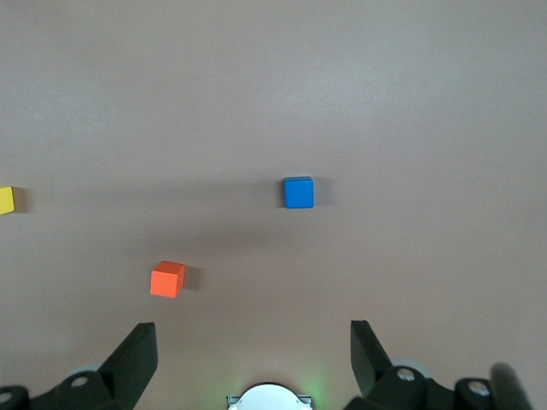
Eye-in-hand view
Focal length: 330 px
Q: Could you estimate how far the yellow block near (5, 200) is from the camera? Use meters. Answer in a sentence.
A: From the viewpoint of this photo, the yellow block near (5, 200) is 0.629 m away.
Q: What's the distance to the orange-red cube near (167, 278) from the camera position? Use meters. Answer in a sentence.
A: From where the picture was taken, the orange-red cube near (167, 278) is about 0.621 m away.
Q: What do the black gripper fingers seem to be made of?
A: Plastic, by the look of it
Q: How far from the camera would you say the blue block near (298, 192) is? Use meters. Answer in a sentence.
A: Looking through the camera, the blue block near (298, 192) is about 0.575 m away.
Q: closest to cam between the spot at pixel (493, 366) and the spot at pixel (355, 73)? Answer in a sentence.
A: Looking at the spot at pixel (493, 366) and the spot at pixel (355, 73), the camera sits closer to the spot at pixel (355, 73).
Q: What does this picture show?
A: It shows a robot gripper's view of a few small coloured blocks on a plain grey surface.
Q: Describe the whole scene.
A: Three small blocks, one blue, one orange-red and one yellow, are spread out on a plain greyish surface. The yellow one is partly cut off at the left edge. Black gripper parts and a rounded white object show along the bottom of the view.
